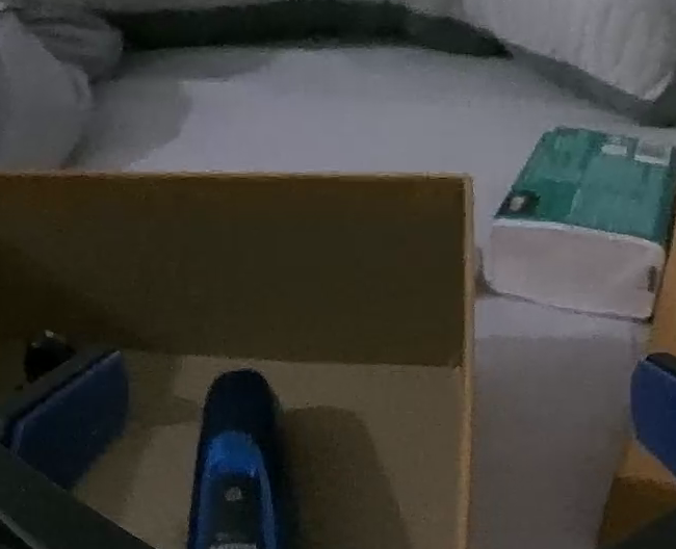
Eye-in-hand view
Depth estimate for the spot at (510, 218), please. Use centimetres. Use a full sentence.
The spot at (510, 218) has a depth from the camera of 41.6 centimetres.

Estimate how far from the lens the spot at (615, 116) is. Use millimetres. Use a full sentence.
The estimated depth of the spot at (615, 116) from the camera is 619 millimetres.

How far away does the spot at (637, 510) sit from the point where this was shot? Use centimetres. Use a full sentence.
Looking through the camera, the spot at (637, 510) is about 27.9 centimetres away.

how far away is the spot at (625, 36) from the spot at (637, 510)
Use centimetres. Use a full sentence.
A straight line from the spot at (637, 510) to the spot at (625, 36) would be 41.3 centimetres long.

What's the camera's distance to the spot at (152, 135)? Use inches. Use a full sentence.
The estimated depth of the spot at (152, 135) from the camera is 25.5 inches.

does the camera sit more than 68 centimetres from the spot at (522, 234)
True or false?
False

